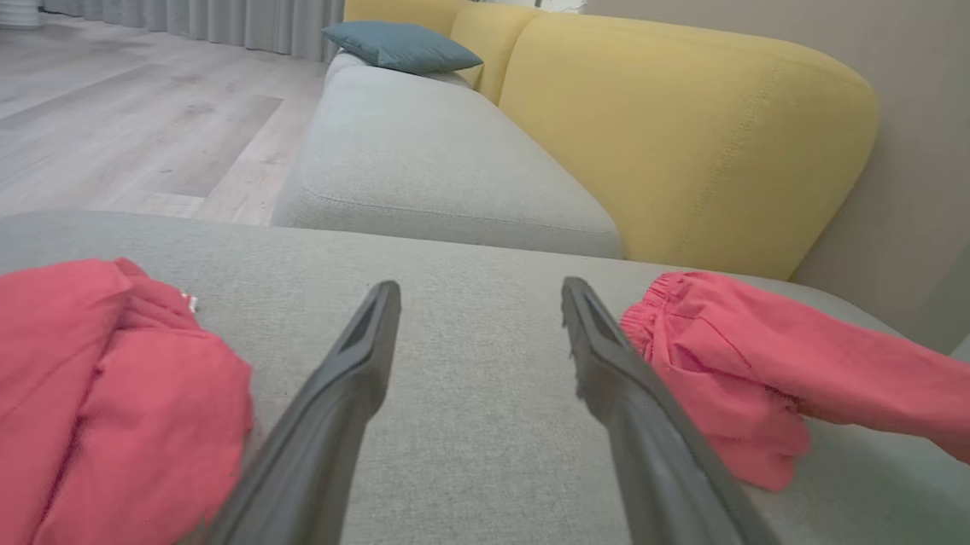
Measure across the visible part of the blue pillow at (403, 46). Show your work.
Real span ~ 65.3 cm
Edge pixels: (322, 30), (482, 63)
Span in the image = sqrt((482 - 322)**2 + (63 - 30)**2) = 163 px
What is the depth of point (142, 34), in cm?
269.3
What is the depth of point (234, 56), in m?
2.728
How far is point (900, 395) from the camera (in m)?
0.210
